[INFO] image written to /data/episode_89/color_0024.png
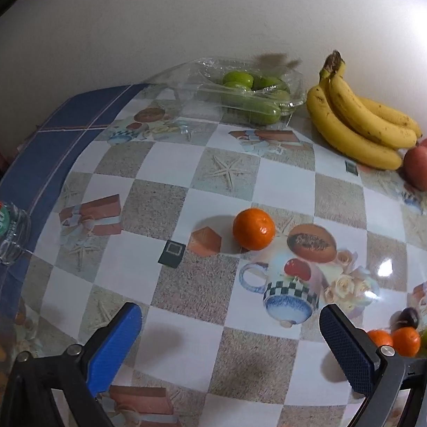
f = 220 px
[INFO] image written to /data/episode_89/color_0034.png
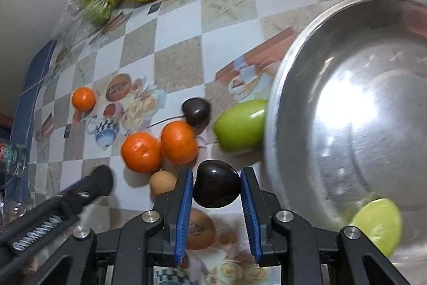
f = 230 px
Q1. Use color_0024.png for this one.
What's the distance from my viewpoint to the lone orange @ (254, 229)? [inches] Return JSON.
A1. {"value_in": 6.8}

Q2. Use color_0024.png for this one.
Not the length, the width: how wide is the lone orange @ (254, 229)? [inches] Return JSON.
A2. {"value_in": 1.4}

